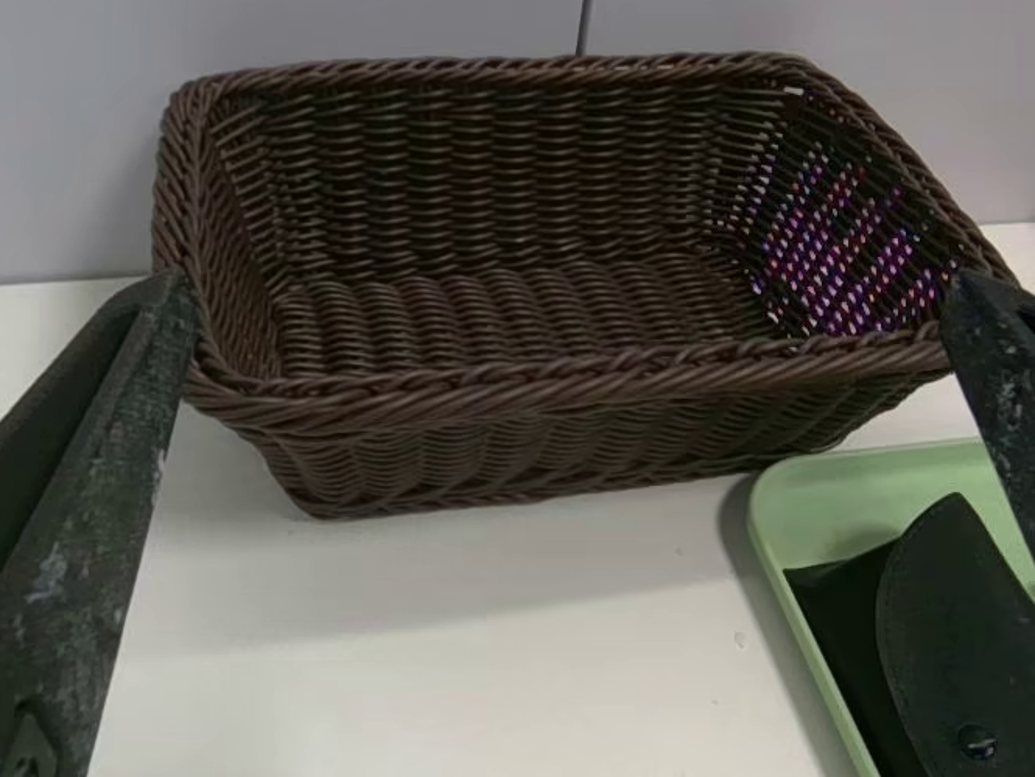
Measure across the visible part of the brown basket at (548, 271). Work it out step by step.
True span ≈ 18.9 cm
Edge pixels: (560, 57), (605, 489)
Span in pixels = √((605 - 560)² + (489 - 57)²) = 434 px
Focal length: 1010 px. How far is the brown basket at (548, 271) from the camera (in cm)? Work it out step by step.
Depth = focal length · true span / span in pixels = 1010 · 18.9 / 434 = 44.0 cm
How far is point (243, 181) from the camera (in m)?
0.427
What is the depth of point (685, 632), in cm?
35.3
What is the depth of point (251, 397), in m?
0.289
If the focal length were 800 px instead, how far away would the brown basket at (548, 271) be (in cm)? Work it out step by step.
Depth = focal length · true span / span in pixels = 800 · 18.9 / 434 = 34.8 cm
